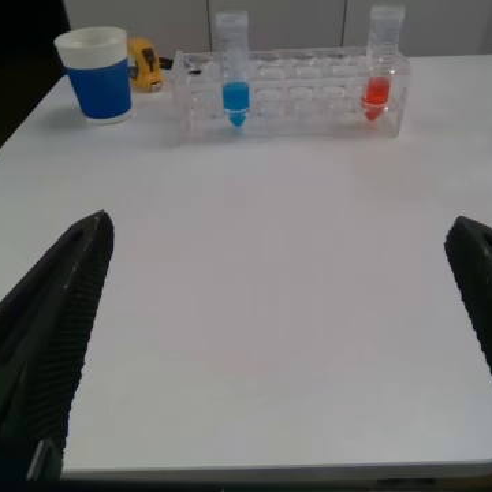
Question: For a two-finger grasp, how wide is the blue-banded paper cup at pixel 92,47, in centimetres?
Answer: 6.5 cm.

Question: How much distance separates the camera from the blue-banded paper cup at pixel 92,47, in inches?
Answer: 17.9 in.

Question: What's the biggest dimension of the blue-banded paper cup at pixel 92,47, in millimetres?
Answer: 107 mm.

